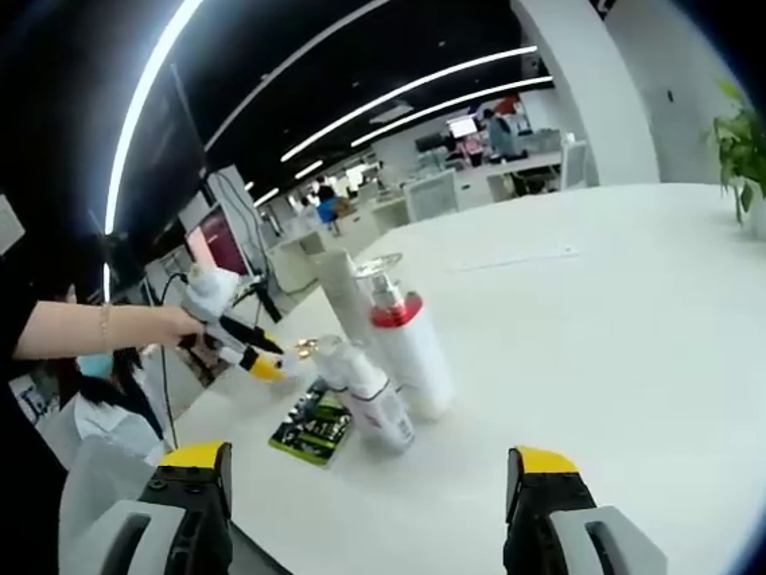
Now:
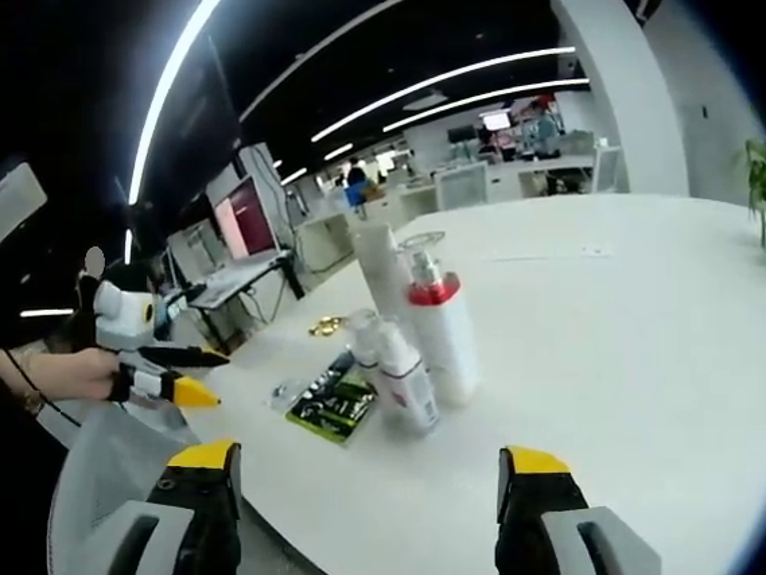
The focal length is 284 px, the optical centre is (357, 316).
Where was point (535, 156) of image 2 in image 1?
[502, 159]
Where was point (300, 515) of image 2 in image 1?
[290, 537]
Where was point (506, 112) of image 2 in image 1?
[472, 117]
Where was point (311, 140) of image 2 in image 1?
[281, 160]
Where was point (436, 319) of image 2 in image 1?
[401, 340]
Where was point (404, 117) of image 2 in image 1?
[371, 131]
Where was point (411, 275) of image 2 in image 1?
[372, 299]
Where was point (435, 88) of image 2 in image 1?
[400, 99]
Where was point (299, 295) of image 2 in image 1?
[276, 318]
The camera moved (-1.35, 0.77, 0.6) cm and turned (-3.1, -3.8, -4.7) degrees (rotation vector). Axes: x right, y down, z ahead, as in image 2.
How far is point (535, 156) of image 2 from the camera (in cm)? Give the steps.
Same point in image 1: (502, 159)
Lens distortion: too large to triangulate
Depth ≈ 216.2 cm
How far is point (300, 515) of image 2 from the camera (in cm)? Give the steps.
Same point in image 1: (290, 537)
Lens distortion: too large to triangulate
Depth ≈ 20.8 cm
